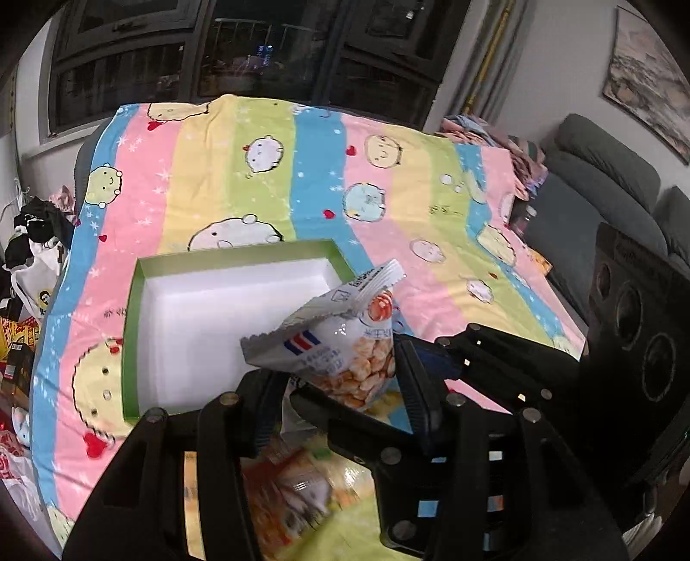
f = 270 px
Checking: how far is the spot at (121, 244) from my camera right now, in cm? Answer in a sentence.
The distance from the camera to the spot at (121, 244) is 32.1 centimetres.

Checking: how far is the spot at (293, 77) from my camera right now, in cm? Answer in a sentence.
The distance from the camera to the spot at (293, 77) is 88.4 centimetres.

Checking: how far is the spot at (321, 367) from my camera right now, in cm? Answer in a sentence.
The distance from the camera to the spot at (321, 367) is 8.9 centimetres.

